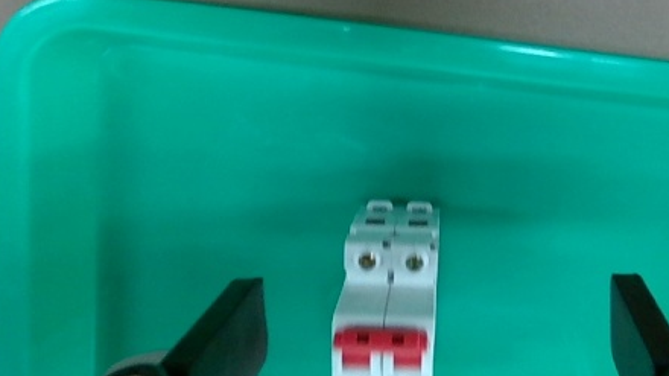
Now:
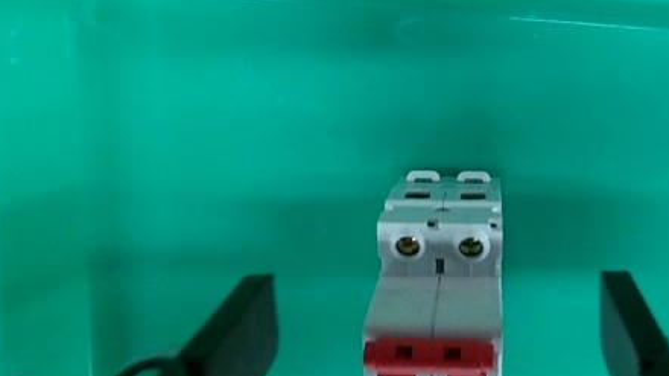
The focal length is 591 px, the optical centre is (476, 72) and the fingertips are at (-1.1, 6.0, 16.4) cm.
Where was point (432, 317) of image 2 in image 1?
[384, 312]
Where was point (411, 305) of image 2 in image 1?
[369, 303]
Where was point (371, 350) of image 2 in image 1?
[339, 337]
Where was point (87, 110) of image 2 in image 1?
[107, 143]
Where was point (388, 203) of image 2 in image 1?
[353, 227]
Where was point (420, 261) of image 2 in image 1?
[376, 272]
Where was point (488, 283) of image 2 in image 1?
[426, 289]
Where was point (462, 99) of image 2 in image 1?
[413, 145]
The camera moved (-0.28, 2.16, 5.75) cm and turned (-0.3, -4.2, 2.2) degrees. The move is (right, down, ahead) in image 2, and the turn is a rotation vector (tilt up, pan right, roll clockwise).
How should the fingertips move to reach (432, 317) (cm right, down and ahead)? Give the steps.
Match in image 1: (384, 312)
Lens distortion: small
Without the rotation = (384, 312) rotated by (0.3, 4.2, -2.2) degrees = (437, 309)
Shift in y = 309 - 317 = -8 px, too small to triangulate
Depth by eye ≈ 15.0 cm
Right of the camera = (x - centre x) * depth / focal length = (432 - 476) * 15.0 / 591 = -1.1 cm
Down from the camera = (y - centre y) * depth / focal length = (317 - 72) * 15.0 / 591 = 6.2 cm
Offset = (right, down, depth) - fingertips = (-1.1, 6.2, 15.0) - (-1.1, 6.0, 16.4) = (0.0, 0.2, -1.4) cm
Would the fingertips close on that exact spot? yes
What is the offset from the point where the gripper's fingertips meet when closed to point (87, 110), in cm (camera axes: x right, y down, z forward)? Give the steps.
Match in image 1: (107, 143)
Lens distortion: small
Without the rotation = (107, 143) rotated by (0.3, 4.2, -2.2) degrees = (168, 150)
Shift in x = 168 - 87 = 81 px
Pixels from centre = 168 - 476 = -308 px
Depth = (focal length * move right - pixels from centre * move ahead) / shift = (591 * (-0.28) - (-308) * 5.75) / 81 = (-165.48 - (-1771)) / 81 = 1605.52 / 81 = 19.8 cm
Right of the camera ≈ -13.2 cm
Down from the camera ≈ 1.3 cm
Offset = (right, down, depth) - fingertips = (-13.2, 1.3, 19.8) - (-1.1, 6.0, 16.4) = (-12.1, -4.7, 3.4) cm
Would the fingertips close on that exact spot? no
